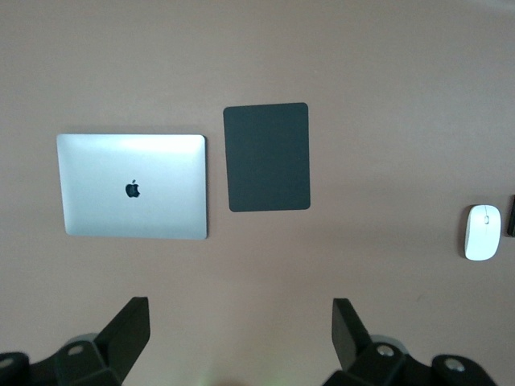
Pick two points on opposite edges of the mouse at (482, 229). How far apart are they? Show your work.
Actual span ~ 11.0 cm
Edges: (480, 259), (485, 205)
Apparent span = sqrt((485 - 480)**2 + (259 - 205)**2) = 54 px
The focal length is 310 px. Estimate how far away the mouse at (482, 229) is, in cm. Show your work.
Depth = focal length * actual span / apparent span = 310 * 11.0 / 54 = 63.1 cm
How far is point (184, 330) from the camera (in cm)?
68.6
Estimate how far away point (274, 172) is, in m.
0.618
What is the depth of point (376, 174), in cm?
61.0
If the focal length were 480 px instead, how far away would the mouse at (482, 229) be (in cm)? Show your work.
Depth = focal length * actual span / apparent span = 480 * 11.0 / 54 = 97.8 cm
